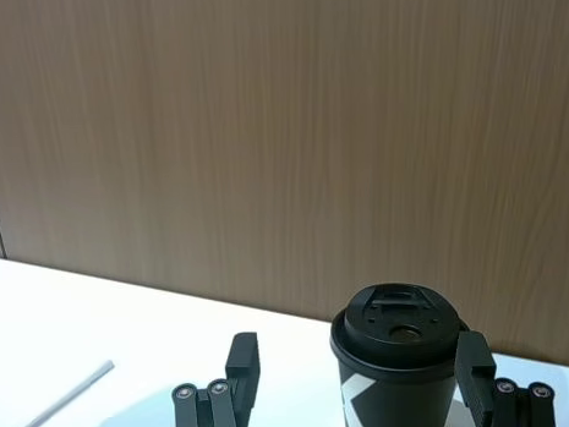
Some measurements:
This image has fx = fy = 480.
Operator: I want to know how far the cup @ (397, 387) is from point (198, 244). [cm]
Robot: About 31.2 cm.
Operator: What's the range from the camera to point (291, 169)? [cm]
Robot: About 45.6 cm.
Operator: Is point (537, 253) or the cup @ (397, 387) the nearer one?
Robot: The cup @ (397, 387).
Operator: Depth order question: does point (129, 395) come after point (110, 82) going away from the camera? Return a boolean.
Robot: False
